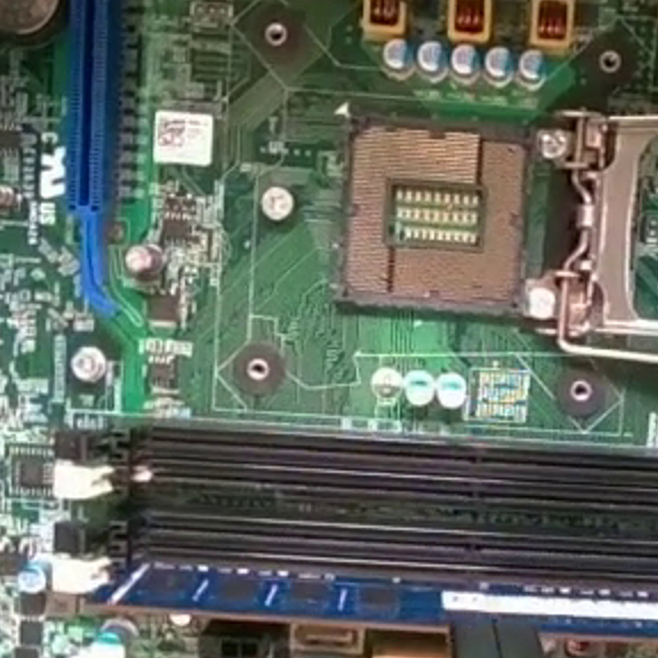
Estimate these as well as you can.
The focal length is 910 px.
How much is the width of the processor socket?
1: 1.6 inches 2: 3.4 inches
-> 1
Looking at this photo, what's the depth of the ram?
1: 7.6 inches 2: 4.1 inches
-> 1
How far is the processor socket near (x=432, y=215) away from the ram near (x=407, y=599)?
1: 3.3 inches 2: 7.2 inches 3: 15.7 inches
-> 1
camera to the processor socket distance pls
1: 11.5 inches 2: 8.0 inches
-> 2
Checking: how far is the motherboard from my camera right now?
1: 8.1 inches 2: 0.8 inches 3: 1.7 inches 4: 3.7 inches
-> 1
